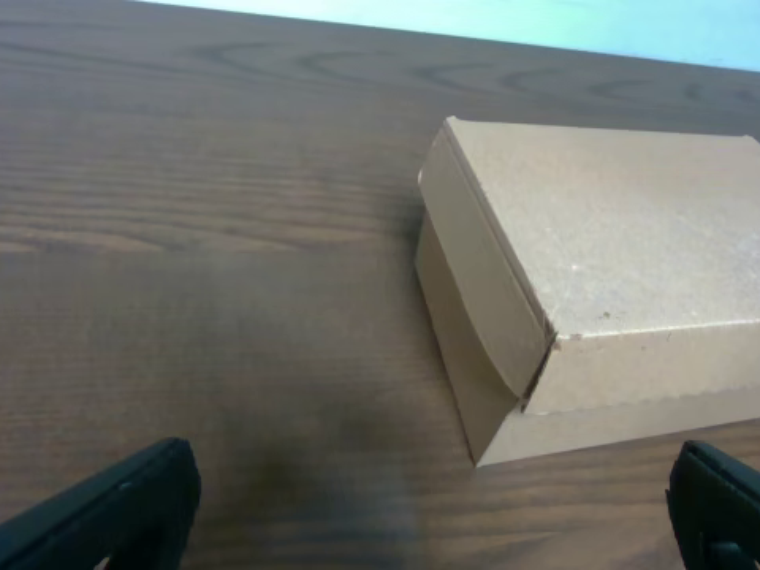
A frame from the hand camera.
<question>Distance from the jaw tips to the box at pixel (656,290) along the approach axis? (in cm)</question>
<answer>9.7</answer>
<question>Relative to my gripper, is the box on the left or the right?</question>
<answer>right</answer>
